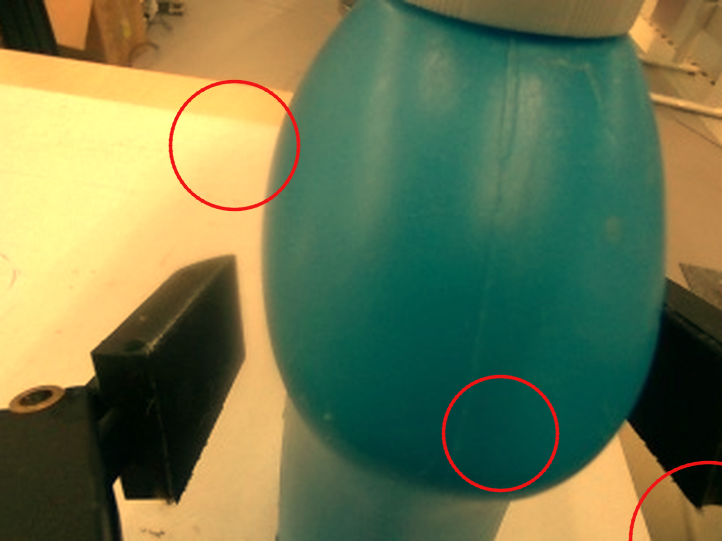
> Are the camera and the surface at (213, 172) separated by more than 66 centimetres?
nope
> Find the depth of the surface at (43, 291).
around 24.4 centimetres
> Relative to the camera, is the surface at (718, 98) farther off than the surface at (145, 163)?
yep
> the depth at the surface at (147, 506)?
around 17.6 centimetres
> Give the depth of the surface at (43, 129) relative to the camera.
around 36.4 centimetres
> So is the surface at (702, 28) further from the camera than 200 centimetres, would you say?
yep
